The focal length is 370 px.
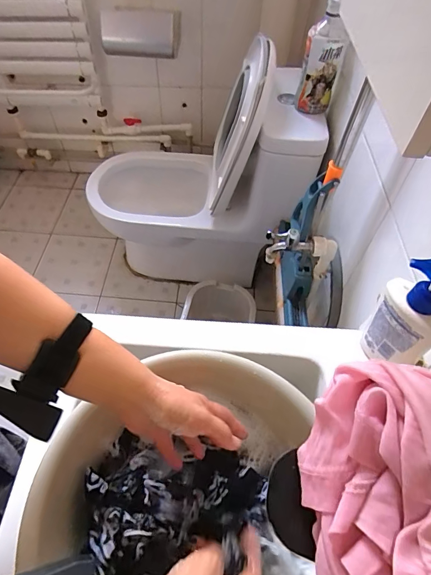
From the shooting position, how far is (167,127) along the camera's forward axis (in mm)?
1614

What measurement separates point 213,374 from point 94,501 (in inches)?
7.47

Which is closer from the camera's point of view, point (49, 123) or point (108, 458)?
point (108, 458)

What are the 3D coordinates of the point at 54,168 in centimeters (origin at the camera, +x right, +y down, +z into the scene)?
(-86.7, -64.1, 185.3)

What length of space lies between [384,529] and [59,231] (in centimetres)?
178.7

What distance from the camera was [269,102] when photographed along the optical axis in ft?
3.31

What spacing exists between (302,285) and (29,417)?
25.23 inches

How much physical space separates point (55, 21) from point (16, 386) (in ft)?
4.83

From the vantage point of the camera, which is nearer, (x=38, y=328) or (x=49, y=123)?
(x=38, y=328)

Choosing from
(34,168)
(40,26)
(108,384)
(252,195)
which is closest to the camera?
(108,384)

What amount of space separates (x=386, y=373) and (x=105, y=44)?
1564 mm

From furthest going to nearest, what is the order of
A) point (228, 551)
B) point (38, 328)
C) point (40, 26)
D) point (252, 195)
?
point (40, 26) → point (252, 195) → point (228, 551) → point (38, 328)

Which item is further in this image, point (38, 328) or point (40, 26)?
point (40, 26)

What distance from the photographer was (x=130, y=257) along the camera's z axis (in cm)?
151.5

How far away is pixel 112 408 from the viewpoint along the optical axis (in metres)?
0.36

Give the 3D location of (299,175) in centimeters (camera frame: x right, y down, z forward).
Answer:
(21.8, -29.9, 95.1)

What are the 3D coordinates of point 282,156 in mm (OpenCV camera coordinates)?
(166, -334, 908)

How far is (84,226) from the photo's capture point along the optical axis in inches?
66.20

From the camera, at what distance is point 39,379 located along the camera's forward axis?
316 millimetres

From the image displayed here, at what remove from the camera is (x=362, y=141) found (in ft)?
2.18

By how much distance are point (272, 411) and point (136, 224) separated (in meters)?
0.85

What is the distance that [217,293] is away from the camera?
1303mm

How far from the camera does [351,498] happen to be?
0.18 m
